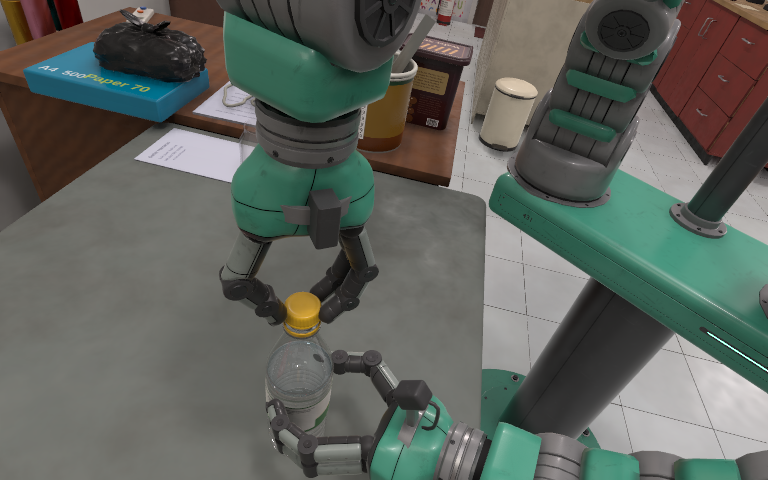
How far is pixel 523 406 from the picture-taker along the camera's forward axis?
41.38 inches

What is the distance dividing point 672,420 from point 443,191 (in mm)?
1202

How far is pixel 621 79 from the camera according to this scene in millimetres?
603

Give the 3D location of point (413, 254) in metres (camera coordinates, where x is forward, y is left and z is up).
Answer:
(0.767, -0.051, -0.025)

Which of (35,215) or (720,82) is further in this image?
(720,82)

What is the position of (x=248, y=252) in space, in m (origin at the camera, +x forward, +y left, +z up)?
(0.292, 0.089, -0.008)

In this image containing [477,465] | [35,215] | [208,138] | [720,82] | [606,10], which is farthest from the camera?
[720,82]

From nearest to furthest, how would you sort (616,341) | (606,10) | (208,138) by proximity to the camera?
1. (606,10)
2. (616,341)
3. (208,138)

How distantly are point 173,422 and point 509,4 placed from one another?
2.685 metres

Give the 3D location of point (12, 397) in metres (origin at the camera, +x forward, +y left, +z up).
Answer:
(0.488, 0.410, -0.174)

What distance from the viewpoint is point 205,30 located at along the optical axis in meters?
1.385

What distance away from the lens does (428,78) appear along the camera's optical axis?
1.019 m

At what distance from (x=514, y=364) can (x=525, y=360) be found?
0.050 m

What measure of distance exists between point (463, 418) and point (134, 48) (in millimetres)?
961

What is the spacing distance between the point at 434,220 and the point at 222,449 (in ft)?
1.739

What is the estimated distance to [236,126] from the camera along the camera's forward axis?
967 mm

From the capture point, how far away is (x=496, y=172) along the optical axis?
252.5 centimetres

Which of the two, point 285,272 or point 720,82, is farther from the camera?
point 720,82

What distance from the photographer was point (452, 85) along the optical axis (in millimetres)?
1019

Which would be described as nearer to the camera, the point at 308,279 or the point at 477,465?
the point at 477,465

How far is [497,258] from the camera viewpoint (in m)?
1.951

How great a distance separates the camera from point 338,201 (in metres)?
0.254

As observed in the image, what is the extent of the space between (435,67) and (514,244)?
4.014 feet
